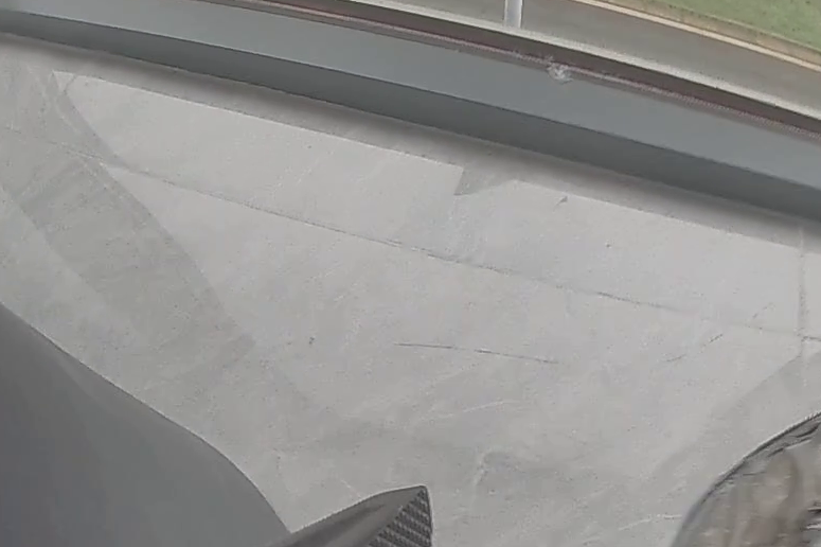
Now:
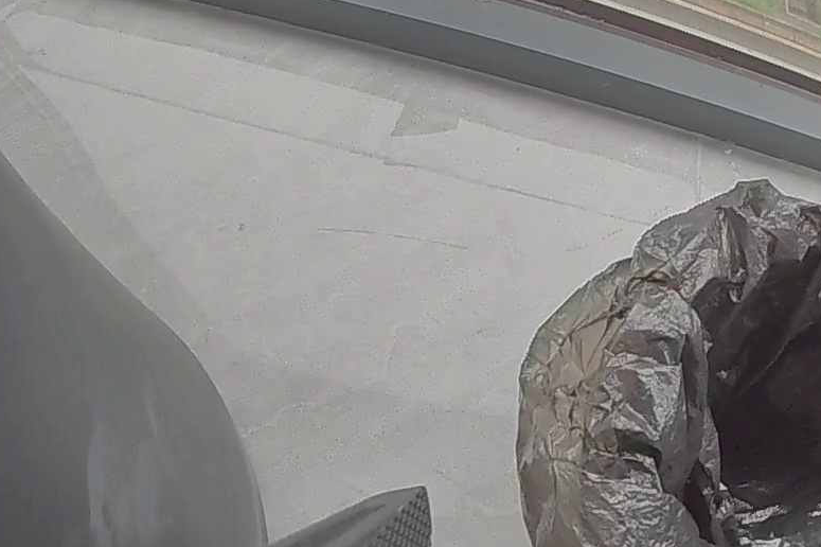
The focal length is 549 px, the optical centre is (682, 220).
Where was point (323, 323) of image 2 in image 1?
[404, 451]
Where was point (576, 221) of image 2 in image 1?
[674, 326]
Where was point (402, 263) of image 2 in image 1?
[487, 382]
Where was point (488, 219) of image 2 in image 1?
[579, 329]
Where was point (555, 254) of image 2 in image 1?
[653, 366]
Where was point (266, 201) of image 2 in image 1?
[337, 312]
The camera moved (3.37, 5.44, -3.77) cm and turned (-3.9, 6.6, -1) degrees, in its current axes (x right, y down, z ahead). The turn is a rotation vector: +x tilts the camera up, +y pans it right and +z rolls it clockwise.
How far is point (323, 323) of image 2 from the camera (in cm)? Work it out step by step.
Same point in image 1: (404, 451)
Lens distortion: too large to triangulate
Estimated depth ≈ 35.1 cm
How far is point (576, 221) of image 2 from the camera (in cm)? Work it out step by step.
Same point in image 1: (674, 326)
Lens distortion: small
Without the rotation = (674, 326) rotated by (3.9, -6.6, 1) degrees = (609, 288)
Disparity in y = 288 − 221 = 67 px
Pixels from centre = 288 − 220 = 68 px
Depth = (focal length × move down − pixels from centre × move ahead) / disparity = (549 × 5.44 − 68 × (-3.77)) / 67 = (2986.56 − (-256.36)) / 67 = 3242.92 / 67 = 48.4 cm
